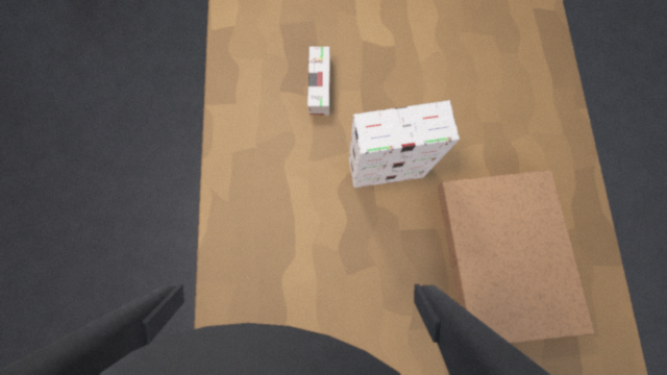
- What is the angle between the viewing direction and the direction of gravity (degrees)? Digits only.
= 13
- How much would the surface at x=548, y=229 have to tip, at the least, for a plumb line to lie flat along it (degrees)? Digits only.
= 90
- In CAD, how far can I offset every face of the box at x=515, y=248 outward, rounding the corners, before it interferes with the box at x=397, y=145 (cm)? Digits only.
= 2.0
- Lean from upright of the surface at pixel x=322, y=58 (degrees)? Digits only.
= 90
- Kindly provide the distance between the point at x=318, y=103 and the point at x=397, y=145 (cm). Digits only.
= 16.1
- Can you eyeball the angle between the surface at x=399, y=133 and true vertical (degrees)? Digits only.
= 90
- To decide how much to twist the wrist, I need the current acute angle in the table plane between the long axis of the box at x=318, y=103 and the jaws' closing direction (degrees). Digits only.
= 89
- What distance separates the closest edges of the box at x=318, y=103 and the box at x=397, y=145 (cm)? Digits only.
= 6.6
